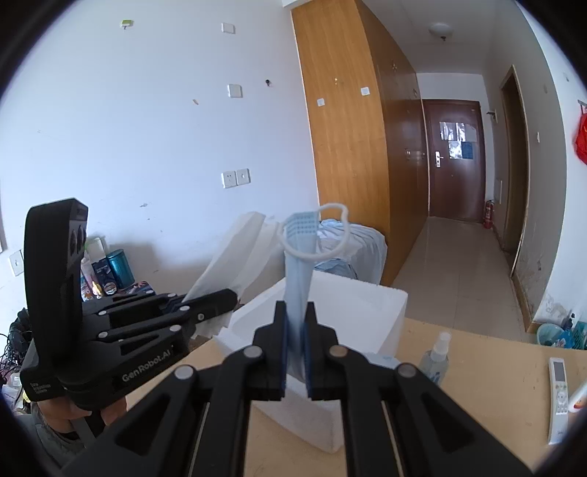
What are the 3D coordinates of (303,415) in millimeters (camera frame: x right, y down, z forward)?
(9, 157, 171)

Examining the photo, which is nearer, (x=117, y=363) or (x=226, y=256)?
(x=117, y=363)

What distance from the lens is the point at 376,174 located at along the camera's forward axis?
54.90 inches

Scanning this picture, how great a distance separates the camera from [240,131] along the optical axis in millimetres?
1112

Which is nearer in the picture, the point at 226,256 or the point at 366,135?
the point at 226,256

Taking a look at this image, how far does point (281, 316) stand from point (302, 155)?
160.1 centimetres

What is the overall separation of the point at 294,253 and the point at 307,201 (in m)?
1.607

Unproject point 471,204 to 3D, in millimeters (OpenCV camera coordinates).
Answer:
(2898, -744, 2769)

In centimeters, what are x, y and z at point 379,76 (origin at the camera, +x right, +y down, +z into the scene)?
(59.5, -120.7, 113.2)

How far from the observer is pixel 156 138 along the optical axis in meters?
0.774

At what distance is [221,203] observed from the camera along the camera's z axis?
3.659ft

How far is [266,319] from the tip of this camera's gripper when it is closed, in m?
0.164

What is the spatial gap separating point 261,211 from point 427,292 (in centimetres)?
143.4

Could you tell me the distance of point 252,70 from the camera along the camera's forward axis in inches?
41.47

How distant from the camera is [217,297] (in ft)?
0.524

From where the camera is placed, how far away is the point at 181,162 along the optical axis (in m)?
0.902

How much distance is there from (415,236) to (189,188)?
243.2 cm

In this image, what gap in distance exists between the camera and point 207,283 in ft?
0.527

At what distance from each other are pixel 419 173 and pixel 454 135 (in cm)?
130.2

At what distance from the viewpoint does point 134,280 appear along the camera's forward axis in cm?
75.7

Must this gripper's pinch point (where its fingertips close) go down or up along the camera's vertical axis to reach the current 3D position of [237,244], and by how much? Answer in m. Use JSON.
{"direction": "up", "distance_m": 0.041}

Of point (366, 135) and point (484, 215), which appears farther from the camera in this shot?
point (484, 215)

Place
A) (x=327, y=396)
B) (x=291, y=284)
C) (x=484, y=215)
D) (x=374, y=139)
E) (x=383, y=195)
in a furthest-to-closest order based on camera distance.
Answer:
1. (x=484, y=215)
2. (x=383, y=195)
3. (x=374, y=139)
4. (x=291, y=284)
5. (x=327, y=396)

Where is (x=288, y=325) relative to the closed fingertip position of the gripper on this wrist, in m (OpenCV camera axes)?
(-0.004, 0.000, -0.024)

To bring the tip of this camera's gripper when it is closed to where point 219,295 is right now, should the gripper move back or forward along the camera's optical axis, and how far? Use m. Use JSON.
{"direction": "forward", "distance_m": 0.033}

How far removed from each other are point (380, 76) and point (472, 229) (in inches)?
106.28

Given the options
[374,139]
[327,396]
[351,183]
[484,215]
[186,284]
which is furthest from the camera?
[484,215]
